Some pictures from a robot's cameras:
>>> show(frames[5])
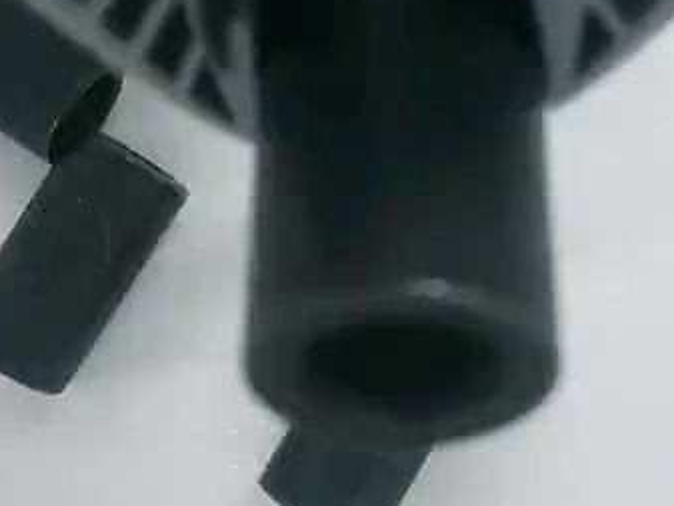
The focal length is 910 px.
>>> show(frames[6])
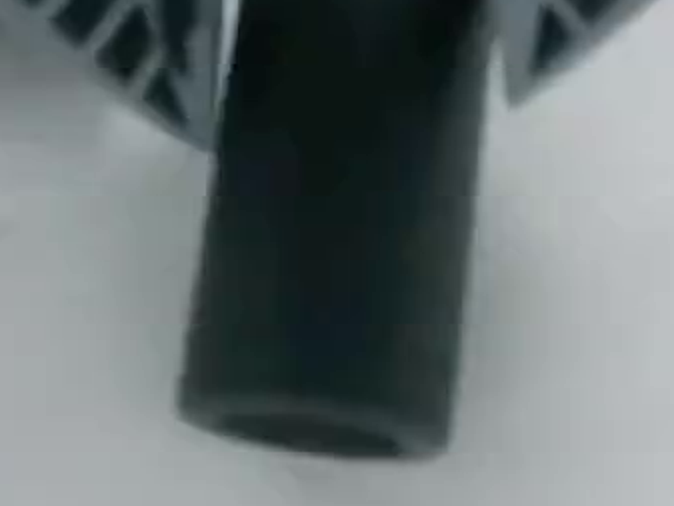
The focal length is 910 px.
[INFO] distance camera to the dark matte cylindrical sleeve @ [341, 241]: 86 millimeters.
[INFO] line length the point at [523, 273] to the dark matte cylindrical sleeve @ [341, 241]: 61 millimeters.
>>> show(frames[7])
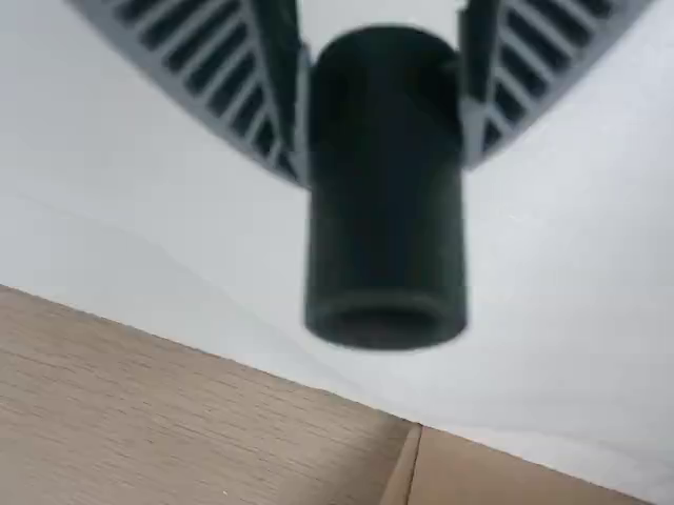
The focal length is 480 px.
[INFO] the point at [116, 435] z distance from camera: 218 millimeters.
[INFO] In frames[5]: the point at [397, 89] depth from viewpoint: 90 millimeters.
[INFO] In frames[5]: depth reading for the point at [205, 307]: 256 millimeters.
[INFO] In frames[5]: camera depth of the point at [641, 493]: 253 millimeters.
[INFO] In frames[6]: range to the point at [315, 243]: 85 millimeters.
